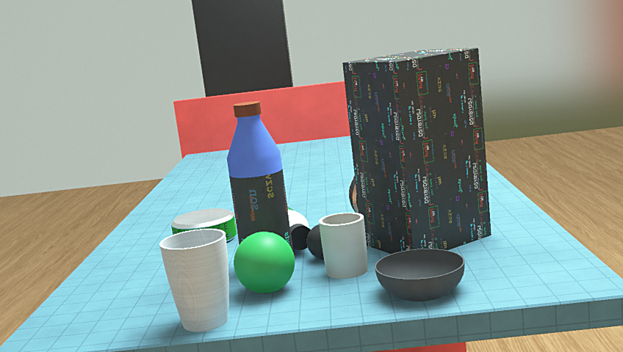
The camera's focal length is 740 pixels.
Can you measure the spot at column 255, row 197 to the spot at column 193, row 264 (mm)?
Approx. 154mm
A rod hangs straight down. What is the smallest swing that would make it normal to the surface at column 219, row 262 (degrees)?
Approx. 86 deg
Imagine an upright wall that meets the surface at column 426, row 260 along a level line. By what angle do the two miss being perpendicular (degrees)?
Approx. 70 deg
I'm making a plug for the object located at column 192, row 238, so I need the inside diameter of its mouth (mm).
Approx. 59mm
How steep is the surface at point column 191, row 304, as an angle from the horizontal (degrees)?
Approx. 82 deg
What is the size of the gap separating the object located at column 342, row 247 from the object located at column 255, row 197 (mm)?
Approx. 45mm
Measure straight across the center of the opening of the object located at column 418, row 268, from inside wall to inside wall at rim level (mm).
Approx. 85mm
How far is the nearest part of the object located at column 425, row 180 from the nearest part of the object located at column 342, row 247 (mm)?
Approx. 43mm
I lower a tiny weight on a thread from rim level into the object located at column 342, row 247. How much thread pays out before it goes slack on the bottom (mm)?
Approx. 57mm
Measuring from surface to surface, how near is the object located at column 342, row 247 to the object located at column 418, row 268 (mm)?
Approx. 41mm
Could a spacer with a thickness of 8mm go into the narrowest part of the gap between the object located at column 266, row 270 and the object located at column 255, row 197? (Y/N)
Y
